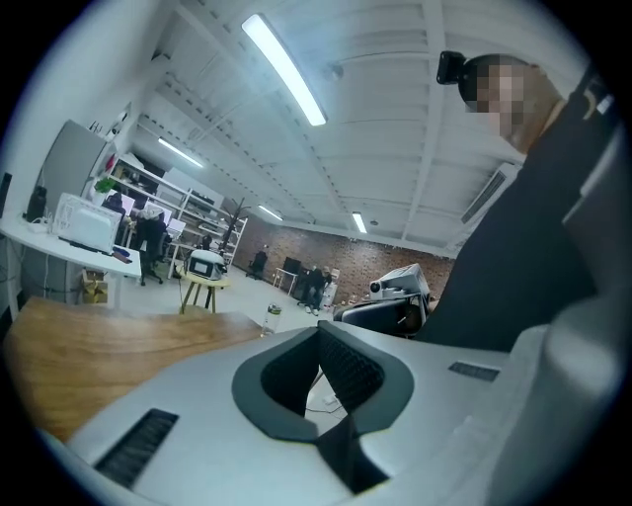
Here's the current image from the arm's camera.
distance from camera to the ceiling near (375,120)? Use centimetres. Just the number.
133.5

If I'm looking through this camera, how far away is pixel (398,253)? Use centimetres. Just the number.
420.8

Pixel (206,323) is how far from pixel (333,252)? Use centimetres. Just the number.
446.2

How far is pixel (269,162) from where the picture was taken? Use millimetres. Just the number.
2759

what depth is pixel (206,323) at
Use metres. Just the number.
0.562

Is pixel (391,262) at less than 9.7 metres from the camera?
Yes.

